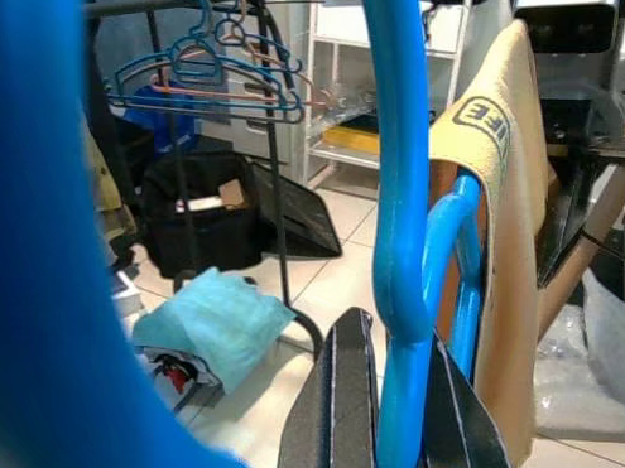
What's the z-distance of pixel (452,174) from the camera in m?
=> approx. 0.127 meters
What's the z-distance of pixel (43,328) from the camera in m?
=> approx. 0.051 meters
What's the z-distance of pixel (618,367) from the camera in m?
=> approx. 1.160 meters
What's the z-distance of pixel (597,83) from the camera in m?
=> approx. 0.255 meters
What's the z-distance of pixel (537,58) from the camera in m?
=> approx. 0.255 meters
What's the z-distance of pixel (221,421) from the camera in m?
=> approx. 1.029 meters
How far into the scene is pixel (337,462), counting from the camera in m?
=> approx. 0.066 meters
